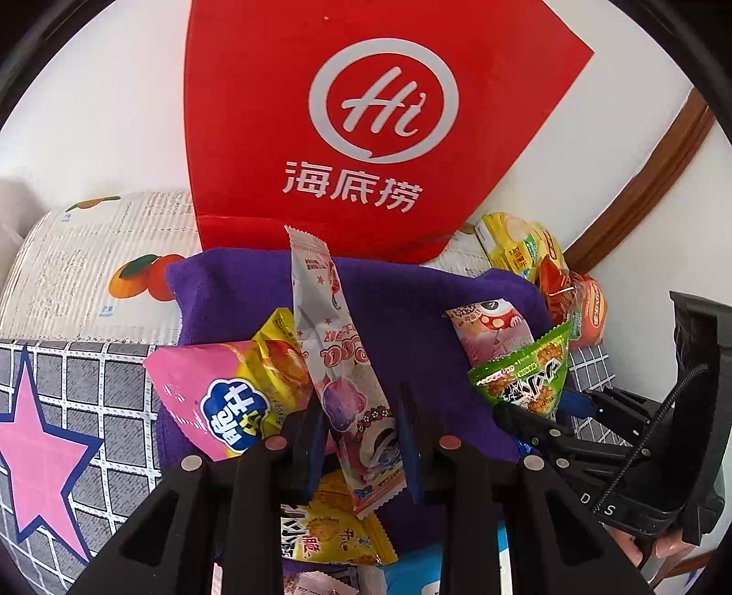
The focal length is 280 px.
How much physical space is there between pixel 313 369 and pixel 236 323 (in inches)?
4.22

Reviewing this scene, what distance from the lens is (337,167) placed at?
0.160 meters

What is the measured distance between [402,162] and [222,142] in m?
0.113

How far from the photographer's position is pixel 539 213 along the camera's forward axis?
0.396m

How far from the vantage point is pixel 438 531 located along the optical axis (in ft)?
0.504

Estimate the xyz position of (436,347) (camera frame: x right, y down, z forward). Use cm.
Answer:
(6.6, 2.6, 23.9)

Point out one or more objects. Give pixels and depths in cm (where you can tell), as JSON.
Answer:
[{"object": "pink chip bag", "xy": [205, 393], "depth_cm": 11.6}, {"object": "red paper bag", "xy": [366, 115], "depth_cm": 12.7}, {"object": "checked cover", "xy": [69, 412]}, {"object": "yellow packet", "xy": [333, 540], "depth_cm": 10.5}, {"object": "long pink-and-white snack stick packet", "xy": [333, 361], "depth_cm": 9.9}, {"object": "purple cloth", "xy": [402, 292], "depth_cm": 23.3}]

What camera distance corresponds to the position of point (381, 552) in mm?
112

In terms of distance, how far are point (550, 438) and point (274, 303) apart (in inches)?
7.76

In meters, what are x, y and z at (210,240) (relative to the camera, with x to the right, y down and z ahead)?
(-0.121, -0.062, 0.197)

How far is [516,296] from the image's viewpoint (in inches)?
10.67

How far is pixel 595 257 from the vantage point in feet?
1.520

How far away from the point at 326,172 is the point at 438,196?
0.279 feet

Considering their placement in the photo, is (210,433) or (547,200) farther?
(547,200)

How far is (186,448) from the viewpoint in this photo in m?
0.116

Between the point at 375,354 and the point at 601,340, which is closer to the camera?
the point at 375,354

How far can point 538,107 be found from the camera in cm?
11.7

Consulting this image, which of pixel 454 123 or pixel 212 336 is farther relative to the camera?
pixel 212 336
